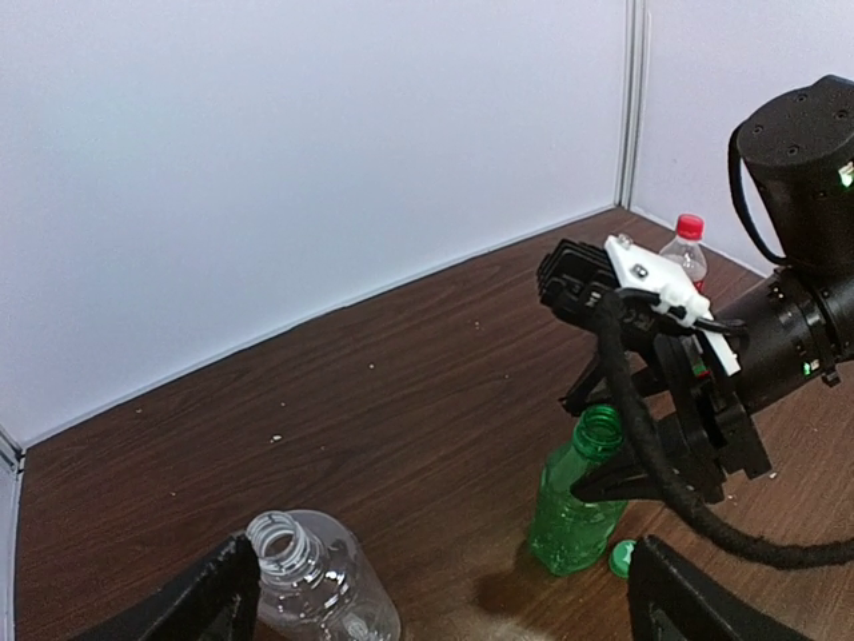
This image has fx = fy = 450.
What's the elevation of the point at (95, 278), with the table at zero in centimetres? 16.0
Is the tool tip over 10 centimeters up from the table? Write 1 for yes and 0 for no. 1.
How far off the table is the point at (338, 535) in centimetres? 13.7
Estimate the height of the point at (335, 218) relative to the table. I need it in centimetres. 11.7
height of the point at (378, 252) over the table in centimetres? 4.7
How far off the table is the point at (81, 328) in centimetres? 10.7
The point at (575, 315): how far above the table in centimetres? 24.1
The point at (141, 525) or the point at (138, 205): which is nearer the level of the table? point at (141, 525)
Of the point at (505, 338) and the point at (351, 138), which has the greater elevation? point at (351, 138)
